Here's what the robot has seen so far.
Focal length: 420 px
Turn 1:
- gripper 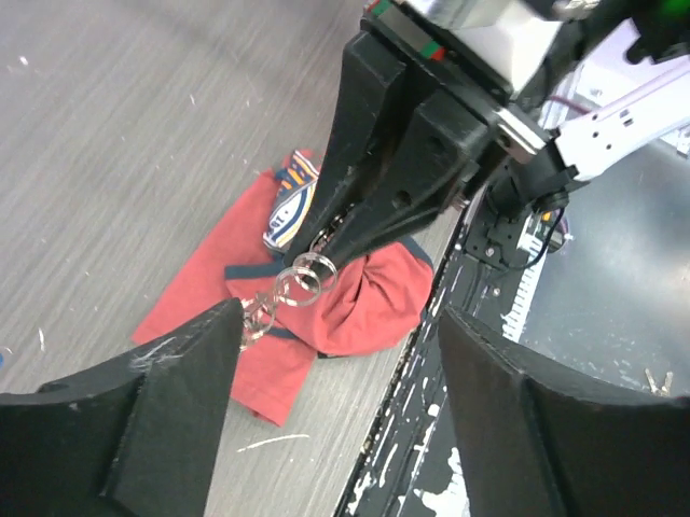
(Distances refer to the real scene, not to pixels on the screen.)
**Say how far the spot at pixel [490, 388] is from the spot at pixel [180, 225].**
18.9in

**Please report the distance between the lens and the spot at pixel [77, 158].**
20.1in

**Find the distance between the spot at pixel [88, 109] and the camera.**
20.8in

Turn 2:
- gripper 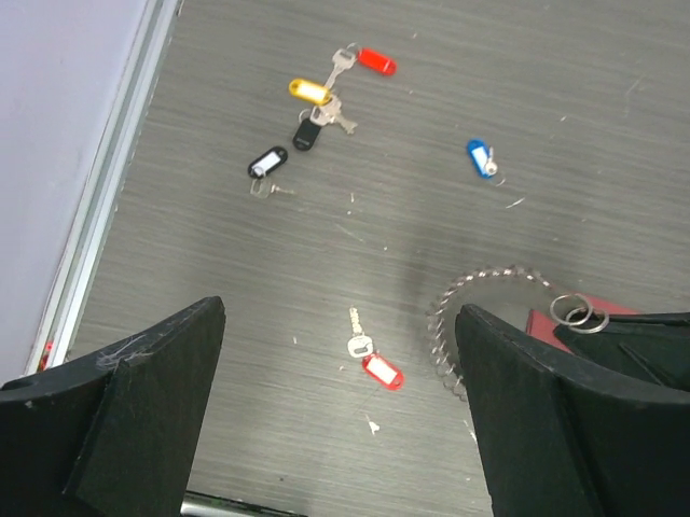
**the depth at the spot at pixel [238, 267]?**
17.7in

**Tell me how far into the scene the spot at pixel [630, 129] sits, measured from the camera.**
19.7in

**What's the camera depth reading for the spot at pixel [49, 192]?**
16.9in

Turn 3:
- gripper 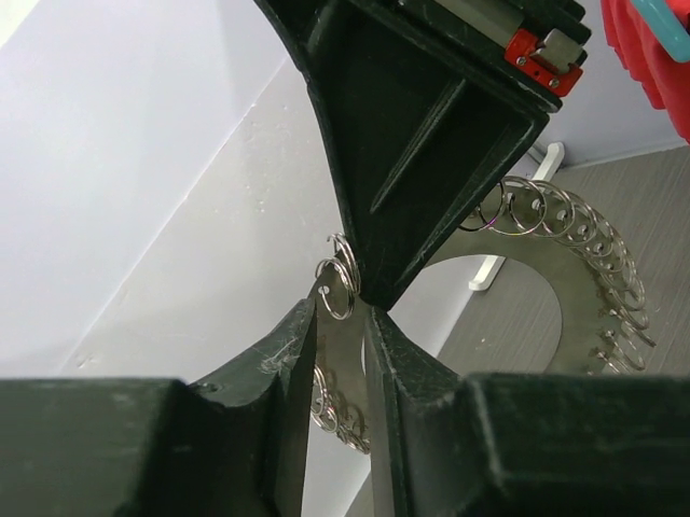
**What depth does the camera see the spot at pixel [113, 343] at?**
28.1in

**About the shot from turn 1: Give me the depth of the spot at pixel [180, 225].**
20.2in

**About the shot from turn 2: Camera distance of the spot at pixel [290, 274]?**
17.8in

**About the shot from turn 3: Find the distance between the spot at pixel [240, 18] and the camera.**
29.6in

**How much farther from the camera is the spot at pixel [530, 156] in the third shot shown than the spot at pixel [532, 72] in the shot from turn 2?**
17.6in

